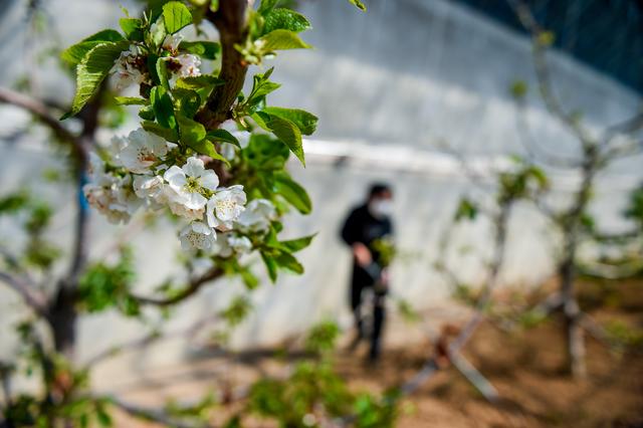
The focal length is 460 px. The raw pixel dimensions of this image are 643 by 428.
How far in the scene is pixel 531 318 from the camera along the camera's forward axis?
3.53 metres

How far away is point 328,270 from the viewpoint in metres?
4.14

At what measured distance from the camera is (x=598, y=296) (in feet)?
17.2

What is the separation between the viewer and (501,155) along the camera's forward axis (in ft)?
17.0

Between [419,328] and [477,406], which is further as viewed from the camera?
[419,328]

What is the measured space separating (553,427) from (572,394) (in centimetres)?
55

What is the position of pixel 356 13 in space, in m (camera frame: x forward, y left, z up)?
(3.48, -0.26, 1.51)

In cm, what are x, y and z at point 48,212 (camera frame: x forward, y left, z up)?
(244, 144, 1)

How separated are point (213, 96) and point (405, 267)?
13.9 ft

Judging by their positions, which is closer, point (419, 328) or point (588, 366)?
point (588, 366)

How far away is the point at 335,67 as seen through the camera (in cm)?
354

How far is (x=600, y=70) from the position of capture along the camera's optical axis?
5949mm

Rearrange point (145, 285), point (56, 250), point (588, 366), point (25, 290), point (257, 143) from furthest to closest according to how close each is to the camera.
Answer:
point (588, 366), point (145, 285), point (56, 250), point (25, 290), point (257, 143)

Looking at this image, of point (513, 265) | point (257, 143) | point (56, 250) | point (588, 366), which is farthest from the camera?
point (513, 265)

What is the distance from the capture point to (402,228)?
454 centimetres

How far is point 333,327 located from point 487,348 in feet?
7.56

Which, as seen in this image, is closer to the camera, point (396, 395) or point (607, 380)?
point (396, 395)

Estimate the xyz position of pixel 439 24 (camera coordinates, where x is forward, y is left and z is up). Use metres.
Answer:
(4.04, -1.03, 1.65)

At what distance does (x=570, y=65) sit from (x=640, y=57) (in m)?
1.28

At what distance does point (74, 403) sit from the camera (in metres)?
1.71

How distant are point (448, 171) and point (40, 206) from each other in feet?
11.6

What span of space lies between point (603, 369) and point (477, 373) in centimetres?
110

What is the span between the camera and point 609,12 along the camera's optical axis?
4.96m
